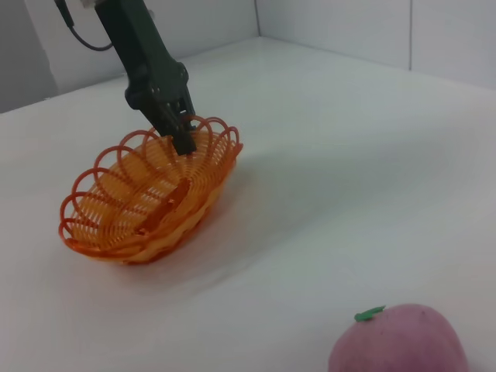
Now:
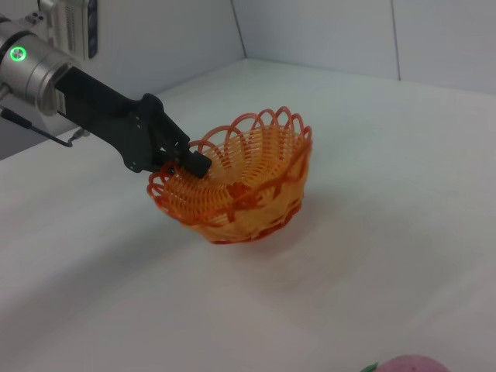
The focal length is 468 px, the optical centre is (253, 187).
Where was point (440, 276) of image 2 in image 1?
[429, 248]
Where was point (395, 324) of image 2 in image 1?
[383, 285]
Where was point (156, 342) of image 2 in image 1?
[154, 283]
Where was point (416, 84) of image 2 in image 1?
[425, 76]
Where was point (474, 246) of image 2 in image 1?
[464, 225]
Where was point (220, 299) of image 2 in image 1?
[218, 252]
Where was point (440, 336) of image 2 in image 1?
[424, 299]
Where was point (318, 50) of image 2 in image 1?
[333, 34]
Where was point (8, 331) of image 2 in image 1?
[10, 263]
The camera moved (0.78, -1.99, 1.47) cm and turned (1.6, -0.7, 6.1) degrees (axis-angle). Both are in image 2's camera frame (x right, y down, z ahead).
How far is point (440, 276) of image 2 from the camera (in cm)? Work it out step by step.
Match in image 1: (429, 248)
Lens distortion: small
Corrected for the turn = (429, 248) rotated by (-1.6, 0.7, -6.1) degrees = (442, 242)
Shift in y = 242 - 276 = -34 px
Pixels from centre = 242 - 187 = 55 px
Depth = (focal length * move down - pixels from centre * move ahead) / shift = (468 * (-1.99) - 55 * 1.47) / (-34) = (-931.32 - 80.85) / (-34) = -1012.17 / (-34) = 29.8 cm
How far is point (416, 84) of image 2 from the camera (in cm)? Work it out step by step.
Match in image 1: (425, 76)
Lens distortion: small
Corrected for the turn = (425, 76) rotated by (-1.6, 0.7, -6.1) degrees = (418, 71)
Shift in y = 71 - 84 = -13 px
Pixels from centre = 71 - 187 = -116 px
Depth = (focal length * move down - pixels from centre * move ahead) / shift = (468 * (-1.99) - (-116) * 1.47) / (-13) = (-931.32 - (-170.52)) / (-13) = -760.8 / (-13) = 58.5 cm
